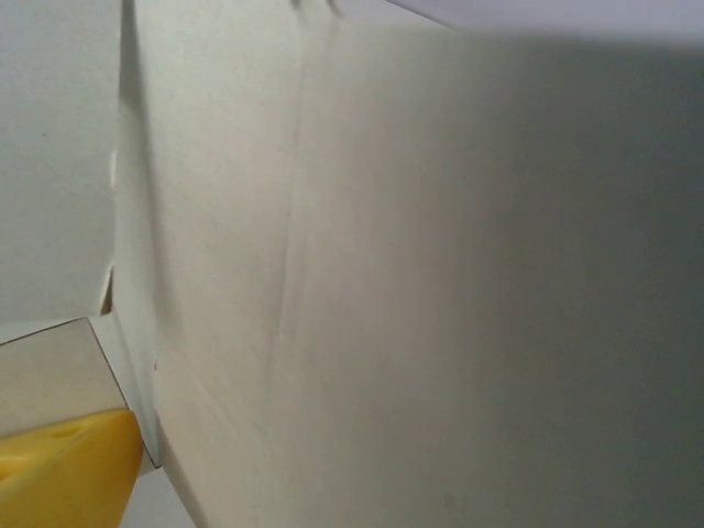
distance from camera to the surface at (96,501) (inches)? No need to be exact. Number only.
Answer: 3
